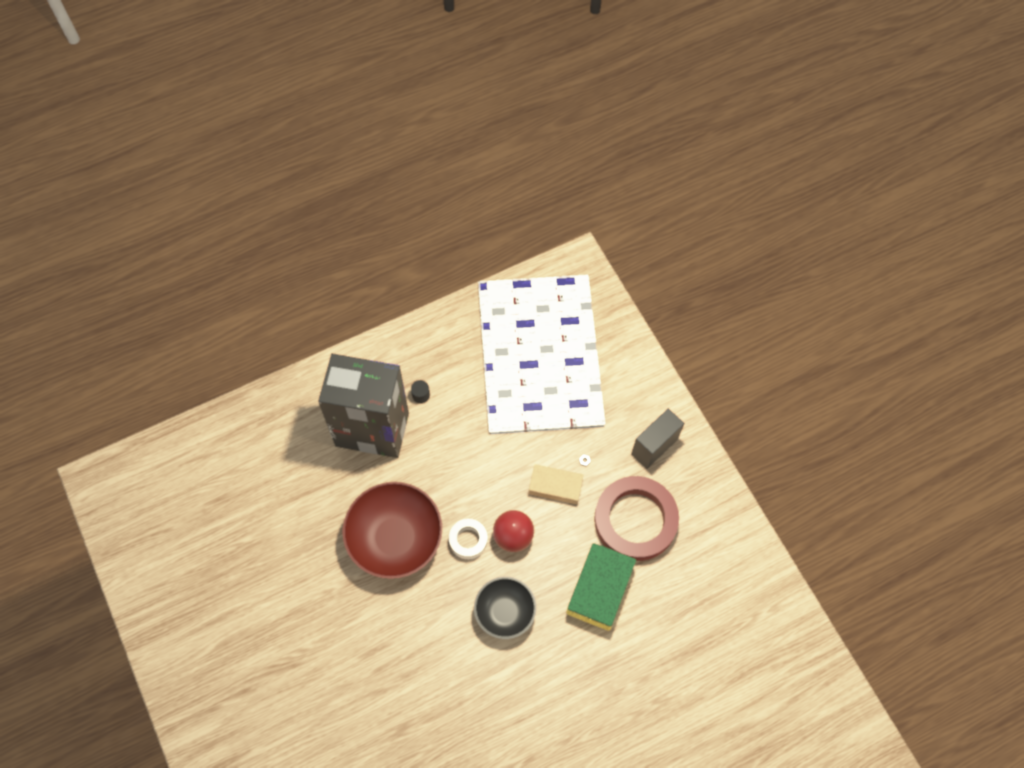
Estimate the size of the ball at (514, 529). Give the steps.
True size ≈ 5.4 cm
Edge pixels: (514, 510), (514, 551)
Size in pixels = 551 − 510 = 41 px
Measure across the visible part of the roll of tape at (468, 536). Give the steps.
True size ≈ 5.3 cm
Edge pixels: (468, 519), (468, 558)
Size in pixels = 558 − 519 = 39 px
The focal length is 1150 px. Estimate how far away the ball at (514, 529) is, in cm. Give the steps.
Distance from the camera = focal length × true size ÷ size in pixels = 1150 × 5.4 ÷ 41 = 151.5 cm
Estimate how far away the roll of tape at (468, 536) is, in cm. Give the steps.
Distance from the camera = focal length × true size ÷ size in pixels = 1150 × 5.3 ÷ 39 = 156.3 cm
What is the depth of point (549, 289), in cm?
171.5
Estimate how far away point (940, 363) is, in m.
2.603
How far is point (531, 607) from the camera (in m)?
1.520
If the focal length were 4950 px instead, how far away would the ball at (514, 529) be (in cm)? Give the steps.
Distance from the camera = focal length × true size ÷ size in pixels = 4950 × 5.4 ÷ 41 = 652.0 cm
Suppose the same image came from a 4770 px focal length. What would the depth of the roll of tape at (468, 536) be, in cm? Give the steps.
Distance from the camera = focal length × true size ÷ size in pixels = 4770 × 5.3 ÷ 39 = 648.2 cm
